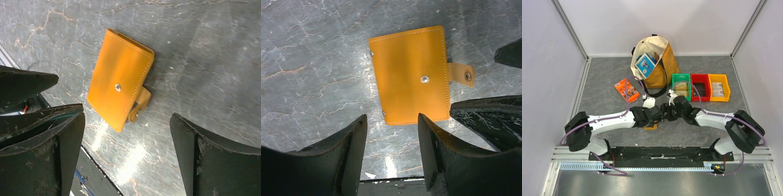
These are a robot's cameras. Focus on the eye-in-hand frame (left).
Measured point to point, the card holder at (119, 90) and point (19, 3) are 14.1 inches apart.
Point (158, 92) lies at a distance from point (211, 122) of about 2.4 inches.
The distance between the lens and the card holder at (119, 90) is 7.6 inches.
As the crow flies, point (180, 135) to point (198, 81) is 2.4 inches.
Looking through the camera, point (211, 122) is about 6.1 inches away.
